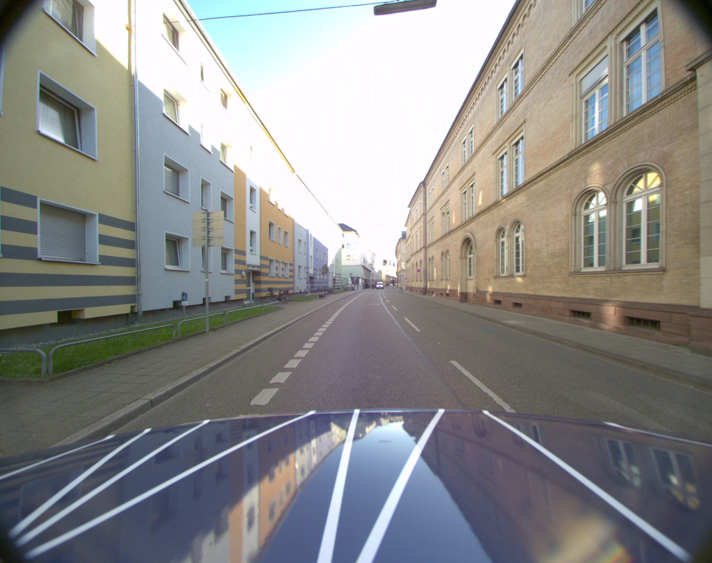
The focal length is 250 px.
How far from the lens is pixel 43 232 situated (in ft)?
18.9

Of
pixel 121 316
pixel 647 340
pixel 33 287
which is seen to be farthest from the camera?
pixel 121 316

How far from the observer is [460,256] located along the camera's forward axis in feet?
63.7

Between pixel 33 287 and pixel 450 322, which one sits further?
pixel 450 322

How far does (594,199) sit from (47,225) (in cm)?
1526

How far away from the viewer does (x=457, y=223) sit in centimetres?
2020

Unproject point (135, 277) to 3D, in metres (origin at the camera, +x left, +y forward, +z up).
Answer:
(6.80, 7.66, 0.21)

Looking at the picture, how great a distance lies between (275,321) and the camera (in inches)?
408

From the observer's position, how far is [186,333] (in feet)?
23.6

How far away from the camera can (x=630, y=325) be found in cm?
684

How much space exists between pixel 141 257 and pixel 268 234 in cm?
1037

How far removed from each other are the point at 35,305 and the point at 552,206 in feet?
50.9

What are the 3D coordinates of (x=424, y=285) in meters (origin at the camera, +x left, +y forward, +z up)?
(-8.36, 31.03, -0.13)

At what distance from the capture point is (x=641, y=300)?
6492 millimetres

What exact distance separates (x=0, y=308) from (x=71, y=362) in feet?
7.25

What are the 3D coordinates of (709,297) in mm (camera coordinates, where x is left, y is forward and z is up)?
(-6911, 4911, -255)

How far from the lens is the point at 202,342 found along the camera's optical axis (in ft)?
22.1

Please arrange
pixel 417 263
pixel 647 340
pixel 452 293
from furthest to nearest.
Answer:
pixel 417 263, pixel 452 293, pixel 647 340

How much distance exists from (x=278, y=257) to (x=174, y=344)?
14.4 metres

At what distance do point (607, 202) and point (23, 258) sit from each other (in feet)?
47.9

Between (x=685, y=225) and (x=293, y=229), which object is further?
(x=293, y=229)

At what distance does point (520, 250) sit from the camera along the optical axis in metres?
12.3

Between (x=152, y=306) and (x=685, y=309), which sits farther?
(x=152, y=306)
